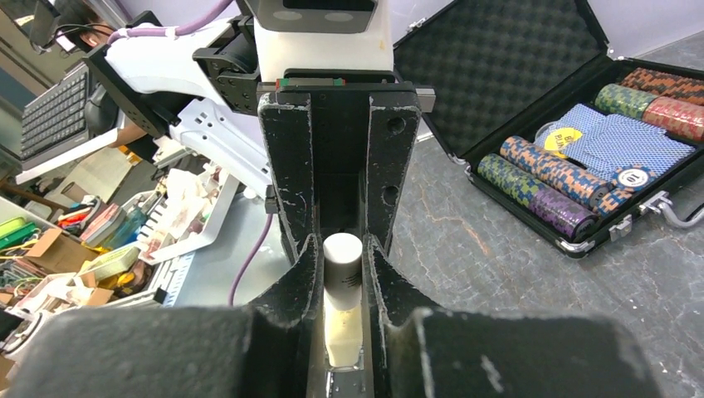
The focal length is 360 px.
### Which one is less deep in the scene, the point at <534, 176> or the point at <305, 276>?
The point at <305, 276>

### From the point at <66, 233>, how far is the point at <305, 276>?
320 cm

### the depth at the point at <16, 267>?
236 cm

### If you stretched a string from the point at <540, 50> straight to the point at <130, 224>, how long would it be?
299 cm

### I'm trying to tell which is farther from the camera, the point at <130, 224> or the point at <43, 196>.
The point at <43, 196>

